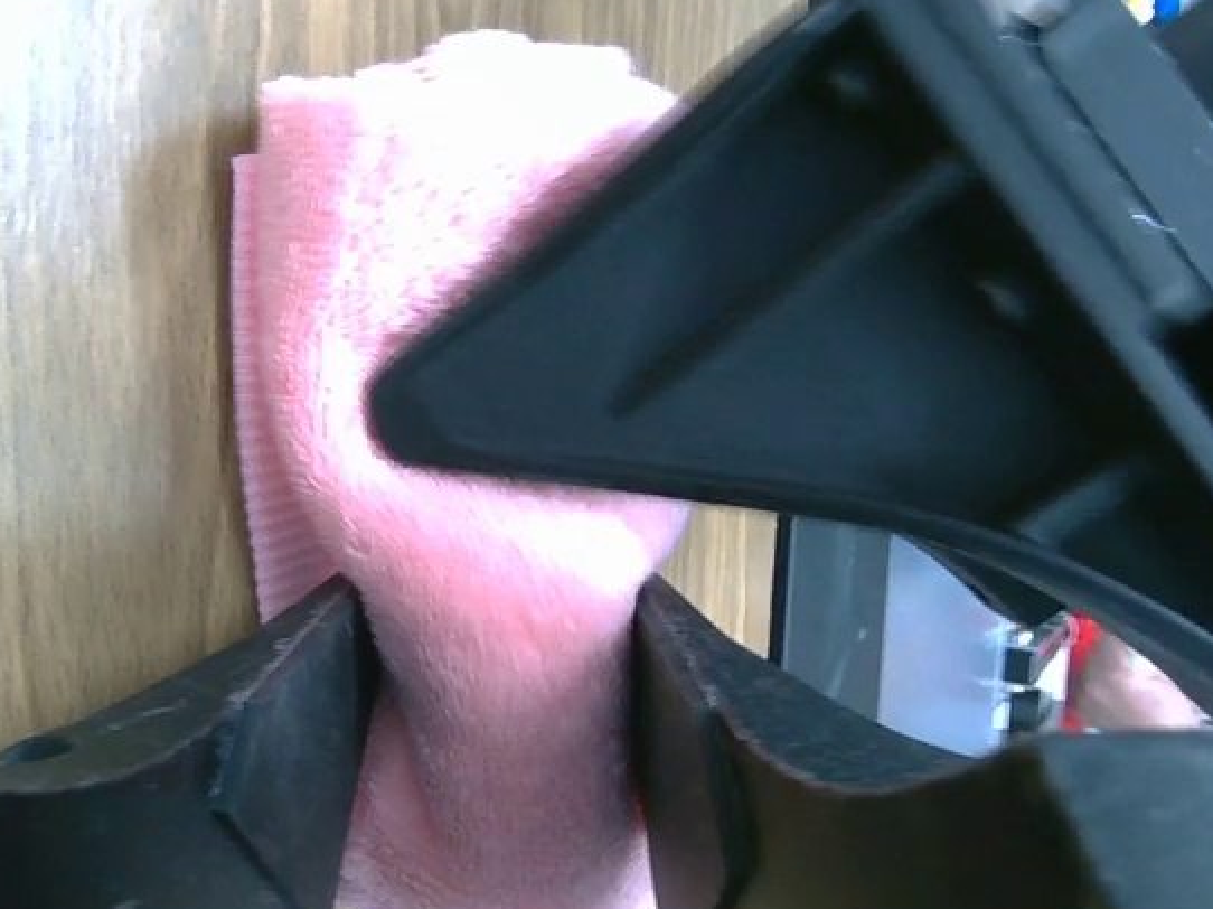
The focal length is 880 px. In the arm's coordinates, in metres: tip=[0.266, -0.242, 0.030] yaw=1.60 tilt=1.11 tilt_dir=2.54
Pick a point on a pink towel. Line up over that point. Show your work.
Pink towel: at (502, 578)
Going straight down, the gripper lands at: (397, 570)
Error right in the picture ≈ -0.021 m (measured in the arm's xy plane; from this camera angle, the point appears right of the landing spot)
Error up in the picture ≈ 0.007 m
Picture right, in the arm's axes = (cos(yaw), sin(yaw)) = (cos(1.60), sin(1.60)) = (-0.029, 1.000)
Picture up, in the arm's axes = (-sin(yaw), cos(yaw)) = (-1.000, -0.029)
Move = error right · picture right + error up · picture up = -0.021 · (-0.029, 1.000) + 0.007 · (-1.000, -0.029) = (-0.006, -0.021) m
Target = tip + move = (0.266, -0.242) + (-0.006, -0.021) = (0.260, -0.263) m
Distance to move = √((-0.006)² + (-0.021)²) = 0.022 m
Already lined up (within 0.02 m)? 0.022 ≥ 0.02, so no
